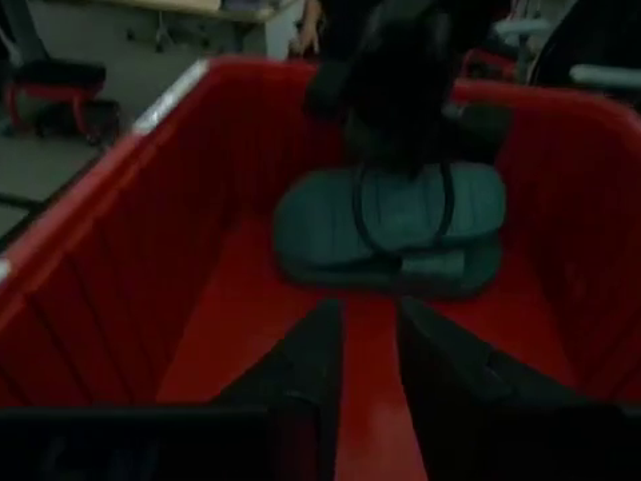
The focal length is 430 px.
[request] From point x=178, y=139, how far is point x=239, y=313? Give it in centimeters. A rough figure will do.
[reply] 18 centimeters
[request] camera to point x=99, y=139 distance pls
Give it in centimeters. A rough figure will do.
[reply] 244 centimeters
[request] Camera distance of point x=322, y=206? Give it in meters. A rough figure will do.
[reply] 0.46 meters
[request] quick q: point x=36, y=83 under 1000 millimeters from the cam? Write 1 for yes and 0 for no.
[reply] 0
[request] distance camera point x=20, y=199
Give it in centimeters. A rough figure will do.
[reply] 196 centimeters
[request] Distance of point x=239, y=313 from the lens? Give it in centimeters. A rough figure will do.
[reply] 45 centimeters
